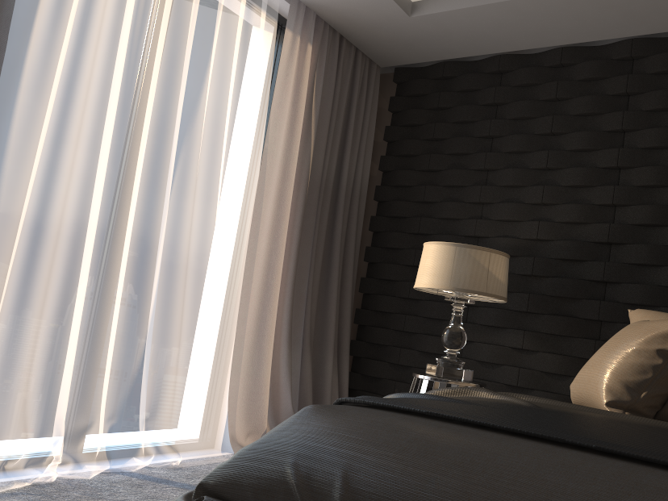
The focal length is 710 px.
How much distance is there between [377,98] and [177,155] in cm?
171

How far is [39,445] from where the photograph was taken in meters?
2.96

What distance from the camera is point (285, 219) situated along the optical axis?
396 centimetres

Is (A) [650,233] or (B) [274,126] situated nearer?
(A) [650,233]

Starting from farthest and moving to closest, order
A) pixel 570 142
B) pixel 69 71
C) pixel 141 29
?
pixel 570 142
pixel 141 29
pixel 69 71

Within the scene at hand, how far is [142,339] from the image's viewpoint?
10.7 ft

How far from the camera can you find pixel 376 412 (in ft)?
6.01

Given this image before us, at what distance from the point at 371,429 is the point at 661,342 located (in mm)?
1112

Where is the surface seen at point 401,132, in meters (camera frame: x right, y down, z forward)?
(0.43, -0.76, 4.55)

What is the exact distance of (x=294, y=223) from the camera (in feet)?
13.1

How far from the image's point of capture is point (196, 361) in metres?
3.60

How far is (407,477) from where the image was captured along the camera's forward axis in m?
1.48

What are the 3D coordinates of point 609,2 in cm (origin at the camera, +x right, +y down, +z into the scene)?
(132, -120, 328)

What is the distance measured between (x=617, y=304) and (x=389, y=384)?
1466mm

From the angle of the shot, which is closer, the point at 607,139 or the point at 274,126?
the point at 607,139

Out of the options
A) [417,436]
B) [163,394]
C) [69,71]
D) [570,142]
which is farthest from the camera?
[570,142]

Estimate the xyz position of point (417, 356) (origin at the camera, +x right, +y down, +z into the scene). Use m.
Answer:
(0.49, 0.63, 4.14)

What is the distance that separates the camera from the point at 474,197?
13.3 feet

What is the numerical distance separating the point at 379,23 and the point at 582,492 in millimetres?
3292

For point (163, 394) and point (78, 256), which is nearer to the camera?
point (78, 256)

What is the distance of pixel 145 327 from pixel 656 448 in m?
2.37

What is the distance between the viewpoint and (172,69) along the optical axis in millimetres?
3330

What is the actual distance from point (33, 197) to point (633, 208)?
269cm
